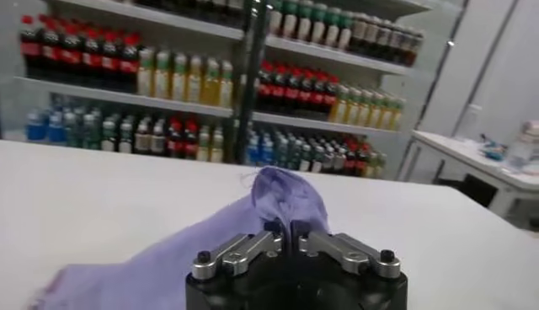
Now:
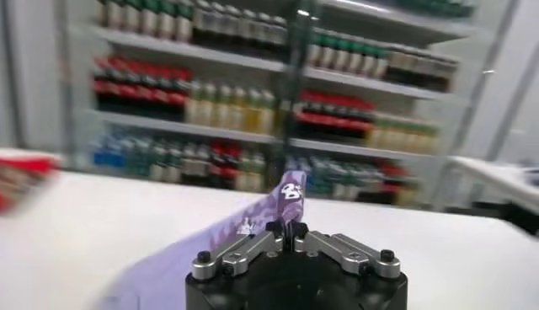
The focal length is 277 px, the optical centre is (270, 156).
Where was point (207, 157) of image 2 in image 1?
[162, 131]
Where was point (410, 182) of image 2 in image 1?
[375, 157]
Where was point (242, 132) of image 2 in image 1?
[200, 105]
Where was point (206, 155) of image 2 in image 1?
[161, 130]
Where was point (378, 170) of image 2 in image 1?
[343, 146]
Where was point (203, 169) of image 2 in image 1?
[159, 145]
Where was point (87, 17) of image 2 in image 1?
out of view
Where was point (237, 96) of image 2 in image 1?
[194, 66]
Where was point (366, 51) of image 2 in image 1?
[330, 20]
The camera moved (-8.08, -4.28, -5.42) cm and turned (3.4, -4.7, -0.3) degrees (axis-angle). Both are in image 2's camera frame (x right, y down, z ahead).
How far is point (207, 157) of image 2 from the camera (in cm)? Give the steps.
Same point in image 1: (162, 131)
Lens distortion: small
Without the rotation = (162, 131) rotated by (-3.4, 4.7, 0.3) degrees = (188, 147)
Disparity in x = 188 - 207 = -19 px
Pixels from centre = 188 - 270 = -82 px
Depth = (focal length × move right - pixels from centre × move ahead) / disparity = (277 × (-8.08) - (-82) × (-5.42)) / (-19) = (-2238.16 - 444.44) / (-19) = -2682.6 / (-19) = 141.2 cm
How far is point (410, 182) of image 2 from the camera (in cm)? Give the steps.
Same point in image 1: (375, 157)
Lens distortion: small
Without the rotation = (375, 157) rotated by (-3.4, 4.7, 0.3) degrees = (402, 174)
Disparity in x = 402 - 410 = -8 px, too small to triangulate
Depth ≈ 163.8 cm
